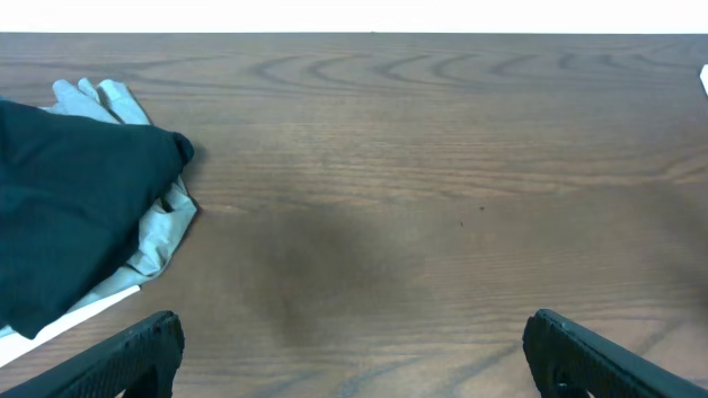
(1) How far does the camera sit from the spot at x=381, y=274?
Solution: Somewhere near 409 millimetres.
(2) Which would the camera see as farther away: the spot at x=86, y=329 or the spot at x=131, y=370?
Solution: the spot at x=86, y=329
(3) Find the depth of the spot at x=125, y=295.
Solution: I'd say 370 millimetres.
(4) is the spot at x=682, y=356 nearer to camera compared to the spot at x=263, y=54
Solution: yes
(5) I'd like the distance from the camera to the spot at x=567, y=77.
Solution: Somewhere near 620 millimetres.
